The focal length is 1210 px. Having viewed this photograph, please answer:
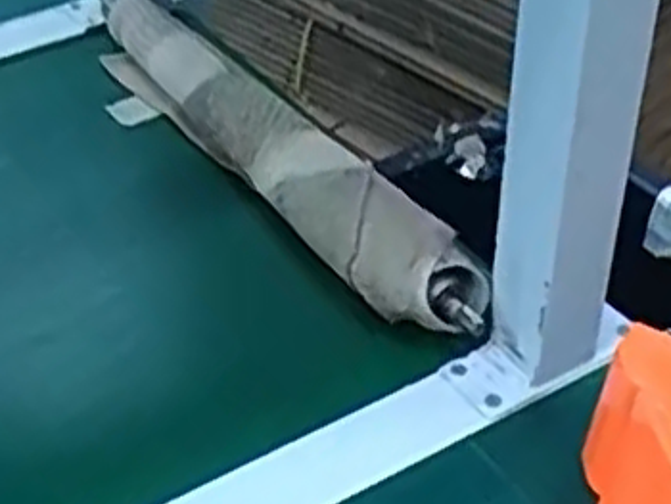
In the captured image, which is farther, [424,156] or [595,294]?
[424,156]

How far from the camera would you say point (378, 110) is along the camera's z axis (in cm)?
151.3

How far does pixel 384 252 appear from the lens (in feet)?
1.947

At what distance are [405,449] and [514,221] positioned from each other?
0.114m

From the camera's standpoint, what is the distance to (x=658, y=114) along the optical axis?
4.294 feet

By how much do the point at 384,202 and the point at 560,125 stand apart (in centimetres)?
14.6

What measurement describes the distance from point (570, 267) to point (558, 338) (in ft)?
0.151

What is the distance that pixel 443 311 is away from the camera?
588mm

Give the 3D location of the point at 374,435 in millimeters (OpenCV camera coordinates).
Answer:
(18, 85, 551)

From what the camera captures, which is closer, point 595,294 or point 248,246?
point 595,294

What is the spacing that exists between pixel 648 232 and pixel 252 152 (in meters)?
0.421

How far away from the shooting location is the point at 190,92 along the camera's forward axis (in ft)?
2.476

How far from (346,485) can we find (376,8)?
3.105 ft

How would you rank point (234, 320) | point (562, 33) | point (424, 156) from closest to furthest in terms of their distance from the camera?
1. point (562, 33)
2. point (234, 320)
3. point (424, 156)

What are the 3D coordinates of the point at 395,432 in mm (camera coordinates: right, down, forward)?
(28, 83, 552)

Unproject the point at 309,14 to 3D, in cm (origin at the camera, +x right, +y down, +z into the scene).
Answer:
(-3.1, -28.6, 147.1)

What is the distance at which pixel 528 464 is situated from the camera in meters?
0.536

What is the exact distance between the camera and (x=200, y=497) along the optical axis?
1.707 feet

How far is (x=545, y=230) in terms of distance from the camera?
51.5cm

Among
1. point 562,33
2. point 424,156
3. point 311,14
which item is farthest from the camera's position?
point 311,14

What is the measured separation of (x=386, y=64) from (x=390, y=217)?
89.7cm

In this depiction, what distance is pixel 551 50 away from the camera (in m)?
0.472

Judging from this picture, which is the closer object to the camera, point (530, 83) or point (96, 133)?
point (530, 83)
